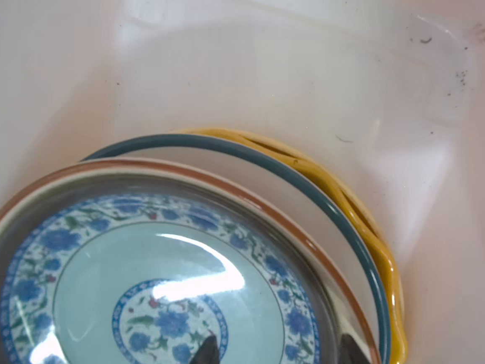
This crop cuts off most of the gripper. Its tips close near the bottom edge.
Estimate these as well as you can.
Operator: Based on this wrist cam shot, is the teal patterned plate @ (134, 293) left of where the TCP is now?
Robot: yep
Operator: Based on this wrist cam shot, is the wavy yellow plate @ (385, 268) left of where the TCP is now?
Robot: nope
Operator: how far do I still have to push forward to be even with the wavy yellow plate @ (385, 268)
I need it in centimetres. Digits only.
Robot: 4.2
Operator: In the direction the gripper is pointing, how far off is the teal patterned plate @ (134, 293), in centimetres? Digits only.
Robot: 3.1
